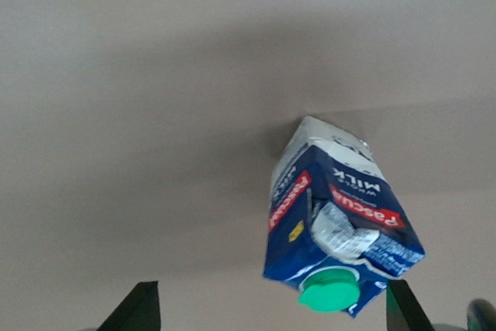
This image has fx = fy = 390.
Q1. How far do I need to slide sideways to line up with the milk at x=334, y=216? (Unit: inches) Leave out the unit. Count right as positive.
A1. 1.2

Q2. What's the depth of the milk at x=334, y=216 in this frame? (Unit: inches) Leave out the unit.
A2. 7.9

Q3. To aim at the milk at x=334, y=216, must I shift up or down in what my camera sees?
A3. up

